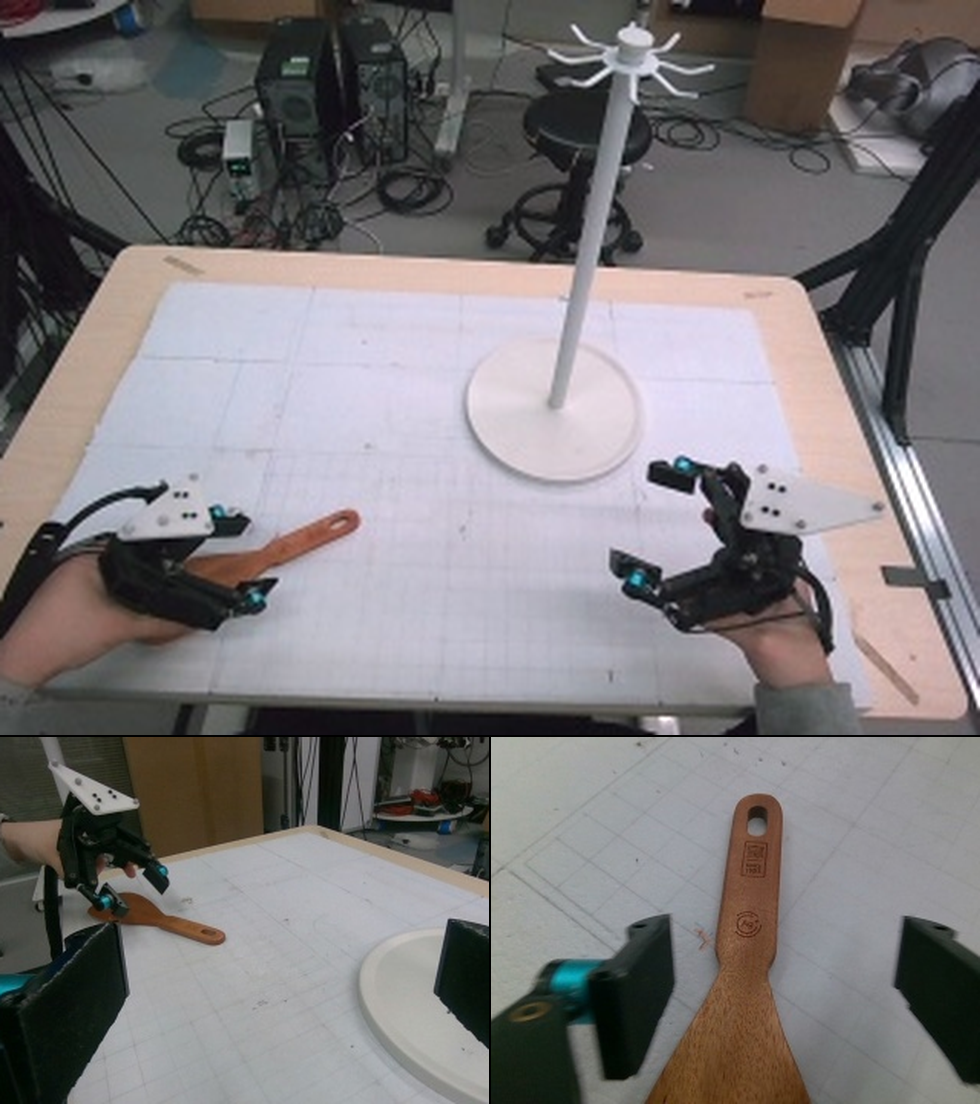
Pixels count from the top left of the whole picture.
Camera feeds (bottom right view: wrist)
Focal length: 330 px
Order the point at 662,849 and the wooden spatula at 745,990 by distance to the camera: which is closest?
the wooden spatula at 745,990
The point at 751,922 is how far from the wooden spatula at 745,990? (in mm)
about 28 mm
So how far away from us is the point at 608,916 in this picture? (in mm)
about 151 mm
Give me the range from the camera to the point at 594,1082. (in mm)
about 112 mm
